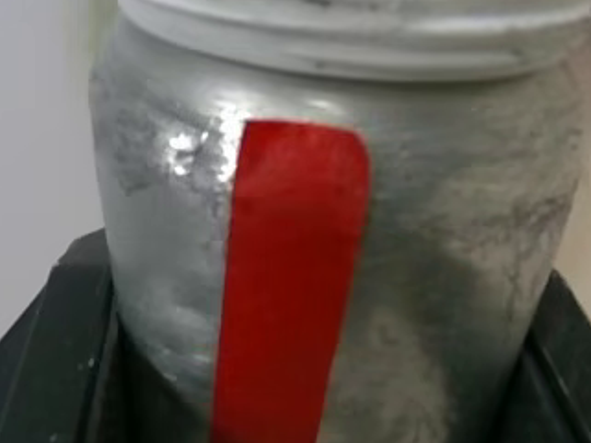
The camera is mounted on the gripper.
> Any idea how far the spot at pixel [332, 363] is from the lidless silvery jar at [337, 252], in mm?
10 millimetres or so.
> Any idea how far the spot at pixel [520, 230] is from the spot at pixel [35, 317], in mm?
45 millimetres or so.
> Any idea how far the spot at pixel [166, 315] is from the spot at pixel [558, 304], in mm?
41 millimetres or so.
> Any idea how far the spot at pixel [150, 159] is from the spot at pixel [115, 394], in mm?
24 millimetres or so.
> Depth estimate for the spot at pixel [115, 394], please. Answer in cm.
It's roughly 6.8 centimetres from the lens.
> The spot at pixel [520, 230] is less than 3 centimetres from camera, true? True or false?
False
